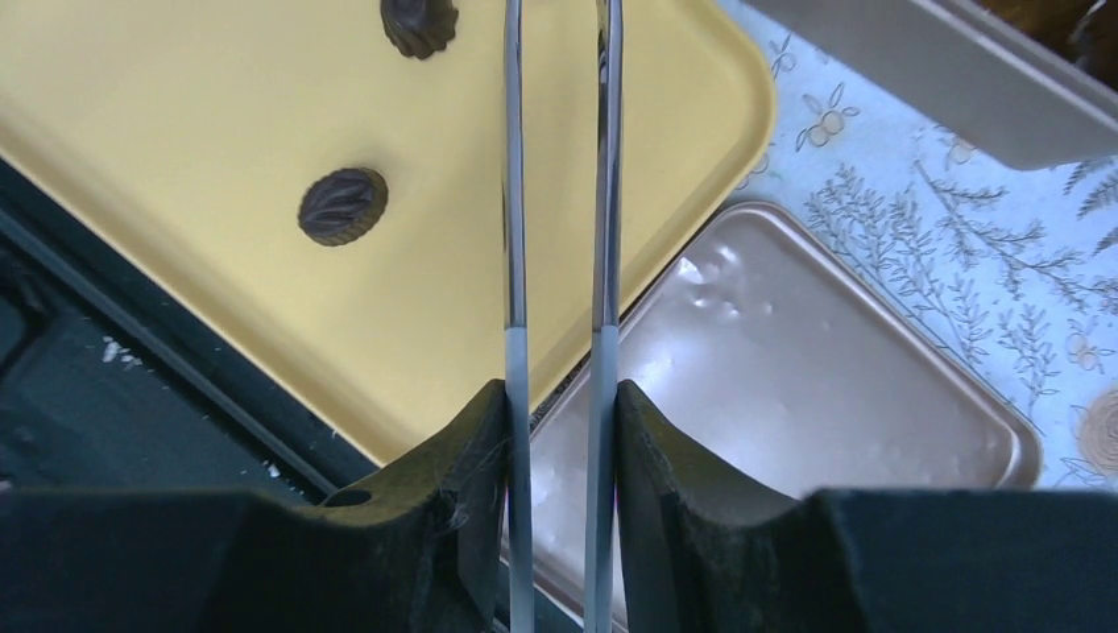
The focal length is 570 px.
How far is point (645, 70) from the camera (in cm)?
22.8
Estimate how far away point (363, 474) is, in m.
0.253
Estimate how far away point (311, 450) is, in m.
0.248
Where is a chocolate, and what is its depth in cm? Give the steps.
Pixel: (343, 205)
Opposite edges: (311, 237), (376, 171)
Span in pixels = √((376 − 311)² + (237 − 171)²) = 93 px
Physical span ≈ 3.5 cm
Distance from the camera = focal length × physical span / span in pixels = 570 × 3.5 / 93 = 21.5 cm
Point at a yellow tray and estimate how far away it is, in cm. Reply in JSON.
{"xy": [183, 106], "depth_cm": 22.0}
